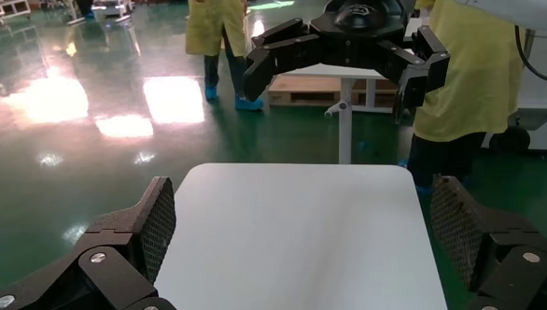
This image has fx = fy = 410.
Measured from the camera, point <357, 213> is 75 cm away.
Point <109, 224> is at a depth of 13 cm.
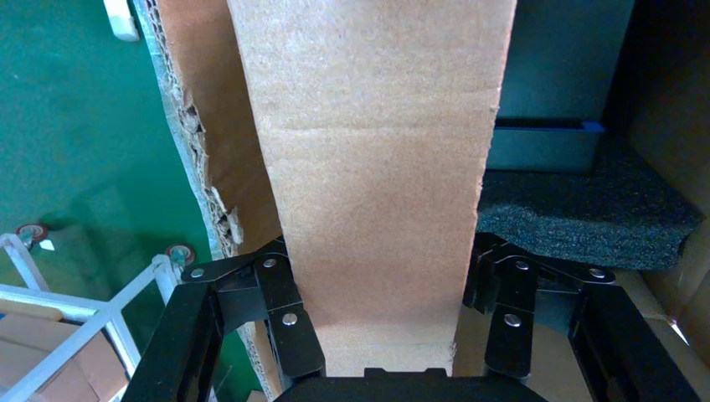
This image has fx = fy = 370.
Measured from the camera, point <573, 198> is 29 cm away.
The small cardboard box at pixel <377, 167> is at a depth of 10 cm.
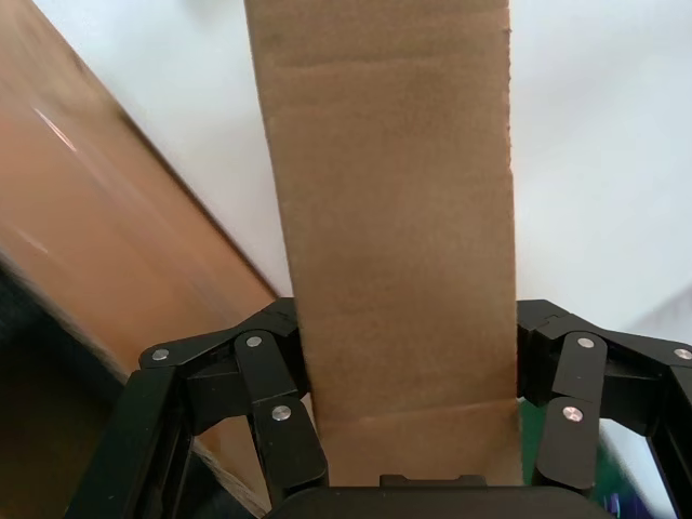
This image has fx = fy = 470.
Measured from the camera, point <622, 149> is 39 cm away.
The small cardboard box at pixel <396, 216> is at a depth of 11 cm.
